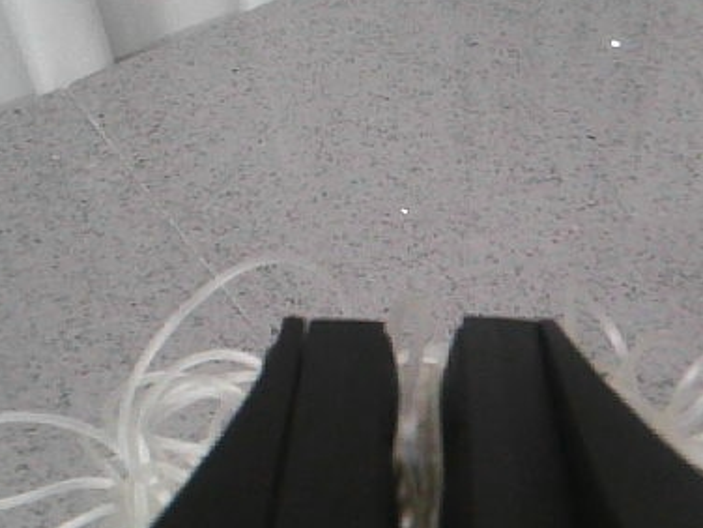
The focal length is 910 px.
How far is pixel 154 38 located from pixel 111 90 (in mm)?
53

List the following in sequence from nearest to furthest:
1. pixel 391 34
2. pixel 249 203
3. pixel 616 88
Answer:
1. pixel 249 203
2. pixel 616 88
3. pixel 391 34

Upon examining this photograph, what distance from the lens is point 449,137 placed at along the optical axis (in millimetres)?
474

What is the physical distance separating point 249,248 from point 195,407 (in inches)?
3.47

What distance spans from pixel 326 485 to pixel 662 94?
17.84 inches

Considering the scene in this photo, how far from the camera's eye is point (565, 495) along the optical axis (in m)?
0.086

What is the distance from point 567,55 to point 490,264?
167 millimetres

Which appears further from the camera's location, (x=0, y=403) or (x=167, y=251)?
(x=167, y=251)

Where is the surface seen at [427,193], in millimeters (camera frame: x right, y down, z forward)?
(37, -34, 448)

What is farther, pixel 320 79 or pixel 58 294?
pixel 320 79

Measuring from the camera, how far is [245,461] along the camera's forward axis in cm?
8.7

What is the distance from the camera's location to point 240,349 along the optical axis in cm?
39.4

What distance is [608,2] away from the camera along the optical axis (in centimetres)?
54.9

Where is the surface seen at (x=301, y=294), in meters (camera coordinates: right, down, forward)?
(-0.022, 0.013, 0.411)

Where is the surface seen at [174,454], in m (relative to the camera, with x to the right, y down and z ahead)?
(-0.064, 0.069, 0.354)

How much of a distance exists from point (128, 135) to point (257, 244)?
0.355 feet

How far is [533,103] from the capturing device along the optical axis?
0.489 meters

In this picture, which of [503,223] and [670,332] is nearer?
[670,332]

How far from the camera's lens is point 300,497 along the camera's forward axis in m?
0.083

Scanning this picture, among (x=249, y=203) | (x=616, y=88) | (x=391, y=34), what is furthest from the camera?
(x=391, y=34)

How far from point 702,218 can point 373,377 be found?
1.202 feet

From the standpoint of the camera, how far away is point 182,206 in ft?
1.479

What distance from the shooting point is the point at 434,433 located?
0.114 meters
